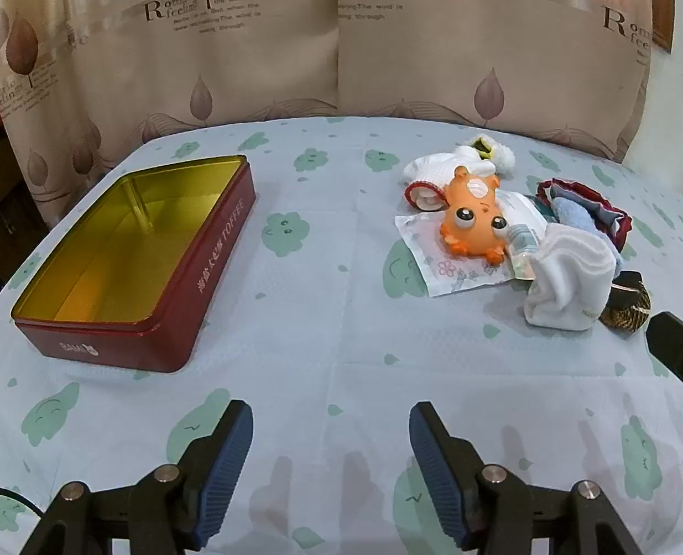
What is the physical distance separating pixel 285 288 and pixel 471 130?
444mm

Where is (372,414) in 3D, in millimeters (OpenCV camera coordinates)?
(18, 76, 178)

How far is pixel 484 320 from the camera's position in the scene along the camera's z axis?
226 millimetres

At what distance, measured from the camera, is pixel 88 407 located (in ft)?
0.580

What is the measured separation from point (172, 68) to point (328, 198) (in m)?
0.445

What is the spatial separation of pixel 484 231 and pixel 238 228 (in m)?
0.216

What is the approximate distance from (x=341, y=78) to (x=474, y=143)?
252 mm

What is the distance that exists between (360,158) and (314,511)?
396mm

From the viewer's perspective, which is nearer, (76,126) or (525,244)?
(525,244)

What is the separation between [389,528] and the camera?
129 millimetres

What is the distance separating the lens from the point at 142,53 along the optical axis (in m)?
0.452

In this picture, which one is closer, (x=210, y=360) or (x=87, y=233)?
(x=210, y=360)

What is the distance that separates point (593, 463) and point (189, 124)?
29.21 inches

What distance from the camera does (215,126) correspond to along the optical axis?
571mm

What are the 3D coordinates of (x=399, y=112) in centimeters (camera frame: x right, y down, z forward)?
(10.0, -28.6, 53.0)

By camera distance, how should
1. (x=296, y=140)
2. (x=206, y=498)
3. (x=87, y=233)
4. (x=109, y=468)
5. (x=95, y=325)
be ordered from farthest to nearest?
(x=296, y=140), (x=87, y=233), (x=95, y=325), (x=109, y=468), (x=206, y=498)

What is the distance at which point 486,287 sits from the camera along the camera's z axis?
249 mm

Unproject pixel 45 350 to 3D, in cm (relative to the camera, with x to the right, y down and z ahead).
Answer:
(-25.0, 5.4, 20.1)

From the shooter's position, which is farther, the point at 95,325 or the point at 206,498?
the point at 95,325

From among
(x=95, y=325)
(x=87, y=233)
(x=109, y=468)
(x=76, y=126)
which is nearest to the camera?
(x=109, y=468)

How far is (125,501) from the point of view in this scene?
0.059 meters

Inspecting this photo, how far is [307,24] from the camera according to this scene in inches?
16.66

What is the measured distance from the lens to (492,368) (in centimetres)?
19.7
